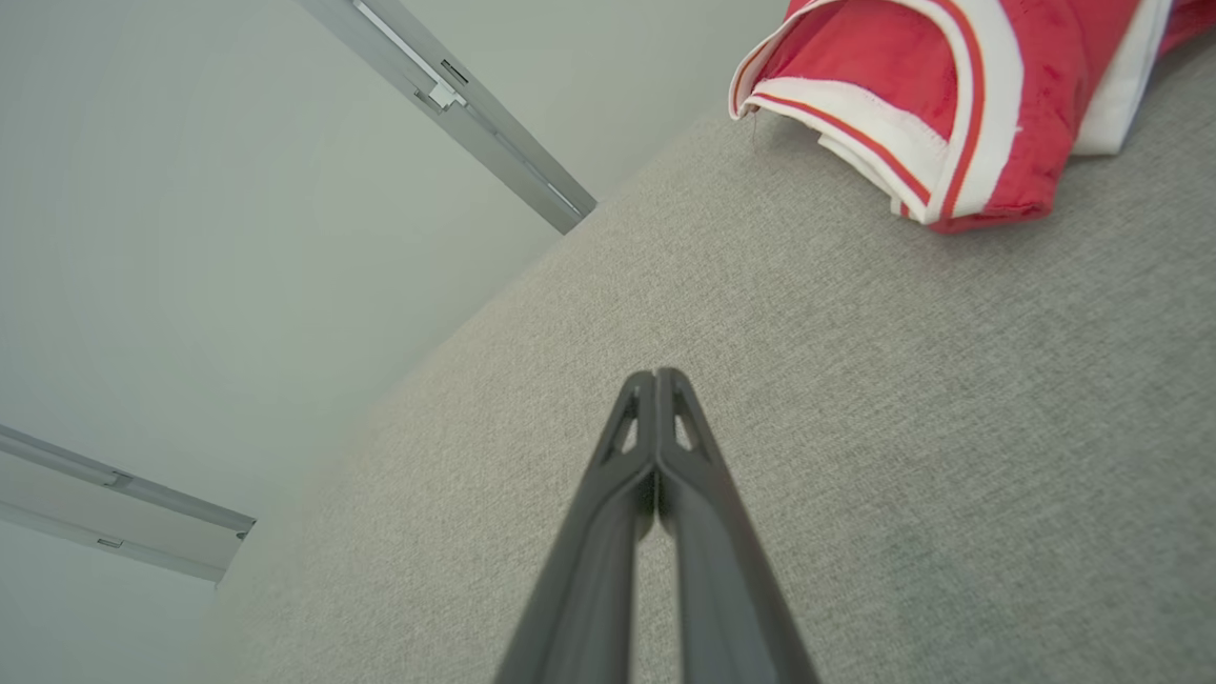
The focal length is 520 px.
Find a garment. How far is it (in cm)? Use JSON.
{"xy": [963, 73], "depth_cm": 16.9}
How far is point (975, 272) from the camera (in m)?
0.171
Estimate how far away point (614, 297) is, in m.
0.299
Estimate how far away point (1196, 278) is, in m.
0.131
